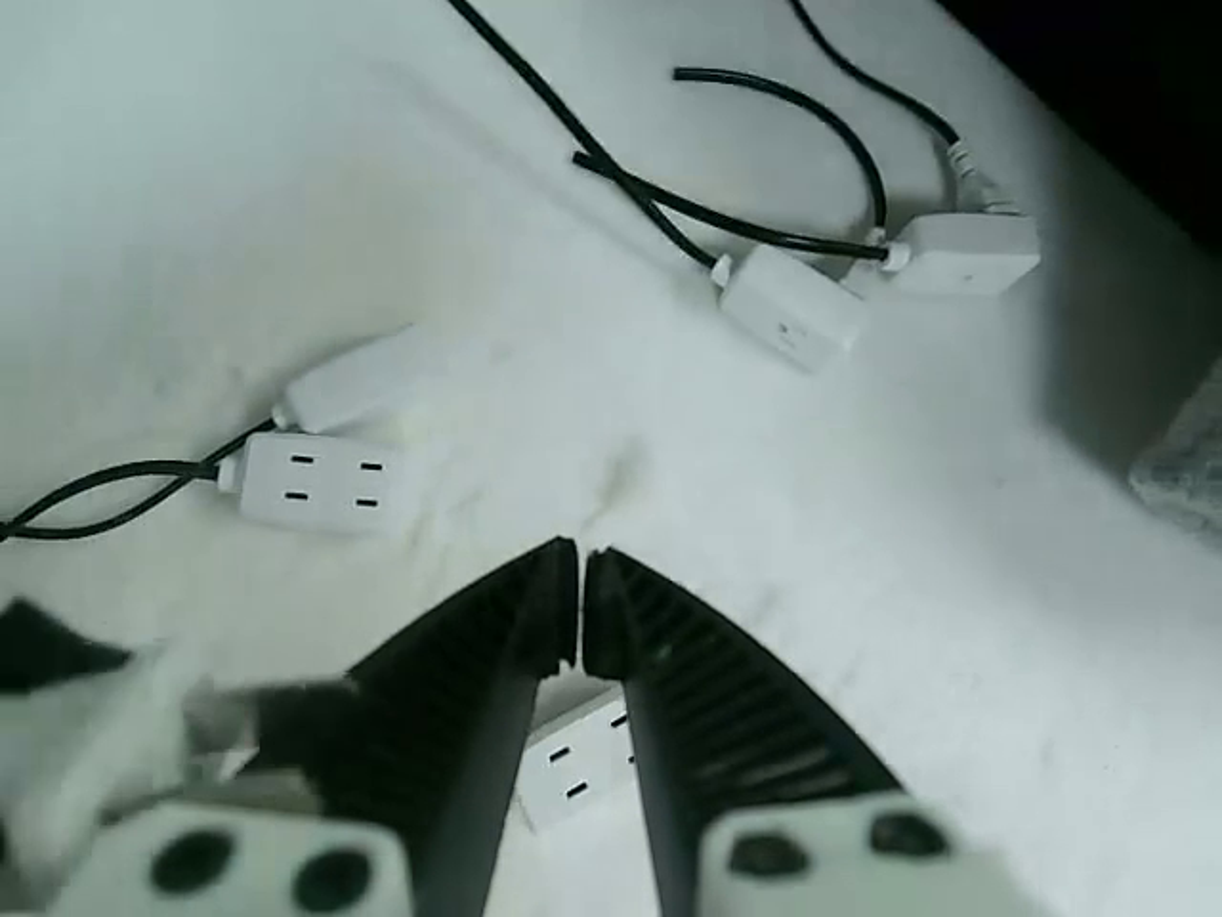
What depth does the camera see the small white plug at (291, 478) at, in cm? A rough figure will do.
29 cm

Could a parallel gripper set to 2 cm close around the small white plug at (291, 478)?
no

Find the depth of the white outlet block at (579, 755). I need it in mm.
282 mm

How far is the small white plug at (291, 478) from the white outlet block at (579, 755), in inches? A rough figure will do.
5 in

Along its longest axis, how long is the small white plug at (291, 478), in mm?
61 mm

